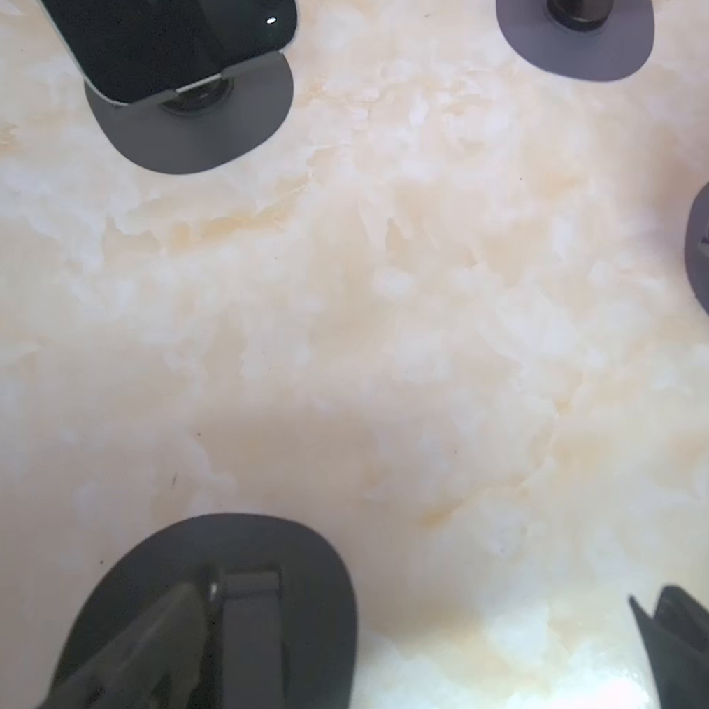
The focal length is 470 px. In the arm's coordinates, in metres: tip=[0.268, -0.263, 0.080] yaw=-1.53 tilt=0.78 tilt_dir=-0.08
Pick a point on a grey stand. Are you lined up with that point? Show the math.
Grey stand: at (172, 140)
Where the gripper would land if lowered vertically: (394, 568)
Gap right in the picture: about -0.094 m
Gap up in the picture: about 0.157 m
Picture right, in the arm's axes = (cos(yaw), sin(yaw)) = (cos(-1.53), sin(-1.53)) = (0.041, -0.999)
Picture up, in the arm's axes = (-sin(yaw), cos(yaw)) = (0.999, 0.041)
Move = gap right * picture right + gap up * picture up = -0.094 * (0.041, -0.999) + 0.157 * (0.999, 0.041) = (0.153, 0.100) m
Goal = tip + move = (0.268, -0.263) + (0.153, 0.100) = (0.421, -0.163) m
Length of the move = sqrt(0.153^2 + 0.100^2) = 0.183 m
Lined up (within 0.02 m)? 0.183 >= 0.02, so no
